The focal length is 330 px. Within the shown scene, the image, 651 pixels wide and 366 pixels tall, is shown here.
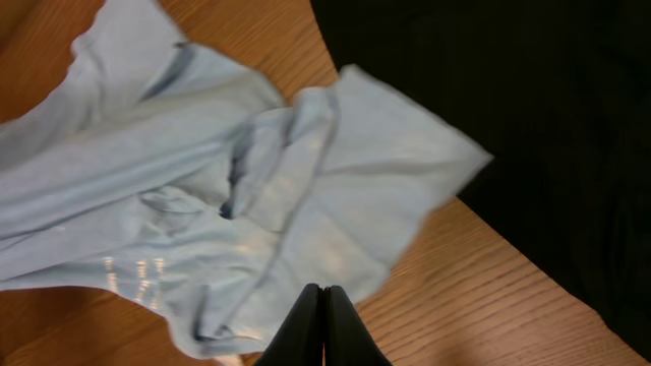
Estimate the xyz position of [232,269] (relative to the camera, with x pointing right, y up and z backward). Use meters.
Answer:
(-0.106, -0.104, -0.388)

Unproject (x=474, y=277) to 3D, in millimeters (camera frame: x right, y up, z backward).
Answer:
(148, -93, -320)

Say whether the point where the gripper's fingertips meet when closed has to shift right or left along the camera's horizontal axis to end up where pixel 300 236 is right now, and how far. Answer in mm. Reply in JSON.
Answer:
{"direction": "left", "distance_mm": 24}

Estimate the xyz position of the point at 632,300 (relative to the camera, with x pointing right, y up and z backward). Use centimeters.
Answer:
(25.9, -9.9, -27.4)

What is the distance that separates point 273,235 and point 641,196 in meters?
0.33

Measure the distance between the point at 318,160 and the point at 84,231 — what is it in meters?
0.31

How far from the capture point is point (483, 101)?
290 mm

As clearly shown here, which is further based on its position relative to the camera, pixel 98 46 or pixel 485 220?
pixel 98 46

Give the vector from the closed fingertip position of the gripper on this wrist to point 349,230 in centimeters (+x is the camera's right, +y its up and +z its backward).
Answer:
(2.8, -1.6, -25.2)

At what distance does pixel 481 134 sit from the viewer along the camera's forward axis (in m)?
0.29

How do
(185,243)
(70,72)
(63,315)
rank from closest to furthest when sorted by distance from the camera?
(185,243)
(70,72)
(63,315)

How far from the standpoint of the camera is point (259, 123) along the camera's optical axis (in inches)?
14.13

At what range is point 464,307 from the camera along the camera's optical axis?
0.33m

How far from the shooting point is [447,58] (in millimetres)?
295

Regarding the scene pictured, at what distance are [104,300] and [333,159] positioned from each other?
1.317 feet

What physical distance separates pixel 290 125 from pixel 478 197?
0.659 feet

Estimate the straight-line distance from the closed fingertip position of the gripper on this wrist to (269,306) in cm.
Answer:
30.8

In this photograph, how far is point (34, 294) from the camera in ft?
1.69

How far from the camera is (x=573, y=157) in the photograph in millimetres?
273

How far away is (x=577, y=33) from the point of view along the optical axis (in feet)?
0.85

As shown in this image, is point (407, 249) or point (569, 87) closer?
point (569, 87)

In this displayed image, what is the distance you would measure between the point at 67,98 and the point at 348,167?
392 mm

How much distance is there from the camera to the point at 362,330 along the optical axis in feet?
0.22

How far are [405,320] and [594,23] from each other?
0.31 m

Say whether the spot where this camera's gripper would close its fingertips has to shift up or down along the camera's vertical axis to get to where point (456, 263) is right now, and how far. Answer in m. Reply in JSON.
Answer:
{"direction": "down", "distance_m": 0.046}

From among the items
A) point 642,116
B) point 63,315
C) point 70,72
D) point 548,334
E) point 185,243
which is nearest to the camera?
point 642,116

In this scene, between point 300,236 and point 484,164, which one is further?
point 300,236
